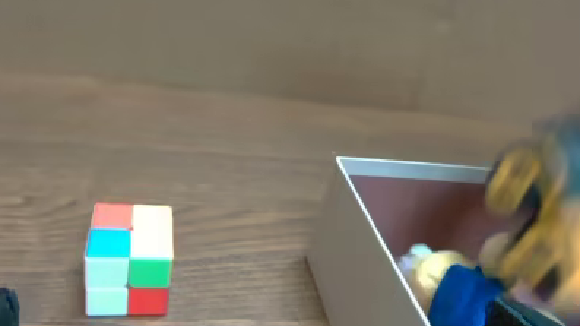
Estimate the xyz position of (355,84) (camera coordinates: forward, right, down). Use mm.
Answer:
(655, 89, -108)

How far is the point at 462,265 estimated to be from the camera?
0.31 m

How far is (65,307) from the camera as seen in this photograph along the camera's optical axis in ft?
0.94

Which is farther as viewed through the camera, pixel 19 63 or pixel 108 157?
pixel 19 63

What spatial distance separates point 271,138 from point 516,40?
389 millimetres

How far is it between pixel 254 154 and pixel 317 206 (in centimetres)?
9.6

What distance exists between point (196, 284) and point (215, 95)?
31.9 centimetres

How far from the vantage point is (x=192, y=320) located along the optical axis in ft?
0.98

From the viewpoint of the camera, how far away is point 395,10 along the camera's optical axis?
609 mm

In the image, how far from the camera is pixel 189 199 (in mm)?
405

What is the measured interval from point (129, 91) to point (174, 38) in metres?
0.08

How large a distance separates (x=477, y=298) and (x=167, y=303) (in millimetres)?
184

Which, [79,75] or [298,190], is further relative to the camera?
[79,75]

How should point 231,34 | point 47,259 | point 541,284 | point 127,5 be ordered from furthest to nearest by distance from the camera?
1. point 231,34
2. point 127,5
3. point 47,259
4. point 541,284

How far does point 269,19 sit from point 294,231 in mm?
296

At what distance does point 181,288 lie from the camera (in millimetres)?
322

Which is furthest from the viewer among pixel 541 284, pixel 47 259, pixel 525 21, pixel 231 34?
pixel 525 21

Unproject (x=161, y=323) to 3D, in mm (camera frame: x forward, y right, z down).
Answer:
(294, -80, 100)

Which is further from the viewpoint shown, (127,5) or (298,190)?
(127,5)

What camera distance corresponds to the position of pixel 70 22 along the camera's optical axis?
1.727 ft

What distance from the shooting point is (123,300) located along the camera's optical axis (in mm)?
282

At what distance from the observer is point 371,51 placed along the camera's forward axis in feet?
2.08

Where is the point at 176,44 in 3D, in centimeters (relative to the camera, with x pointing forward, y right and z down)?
(56.9, -14.0, -14.5)
